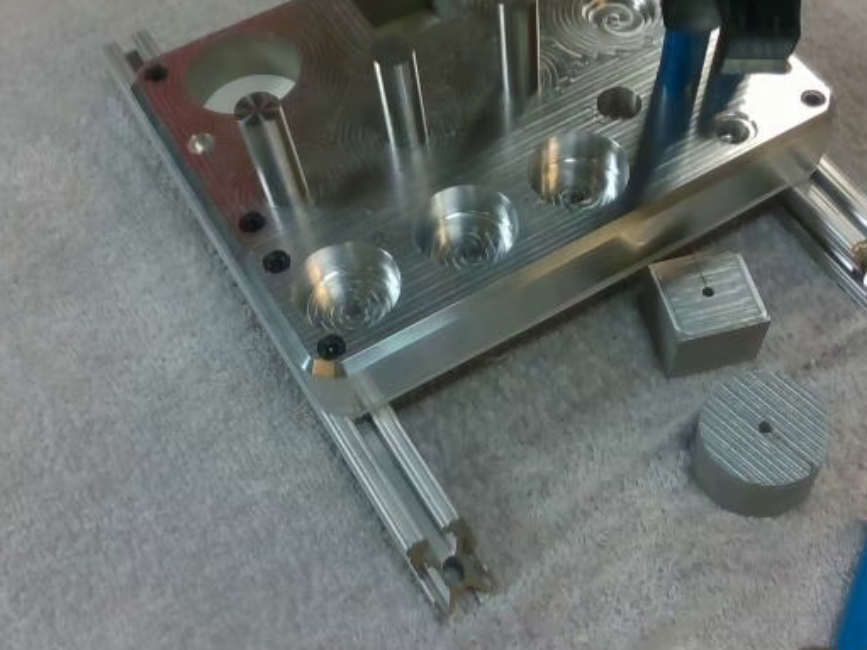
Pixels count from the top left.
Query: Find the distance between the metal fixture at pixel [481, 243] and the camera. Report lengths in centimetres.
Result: Depth: 40.2 cm.
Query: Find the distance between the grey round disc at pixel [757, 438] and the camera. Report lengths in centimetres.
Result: Depth: 38.4 cm.
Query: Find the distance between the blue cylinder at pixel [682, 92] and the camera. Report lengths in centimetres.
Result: Depth: 42.9 cm.
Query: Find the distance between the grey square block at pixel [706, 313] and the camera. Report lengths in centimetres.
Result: Depth: 41.1 cm.
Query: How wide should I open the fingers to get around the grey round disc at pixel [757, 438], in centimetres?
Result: Best guess: 4.8 cm.
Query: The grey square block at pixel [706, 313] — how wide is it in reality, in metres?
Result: Something like 0.046 m.
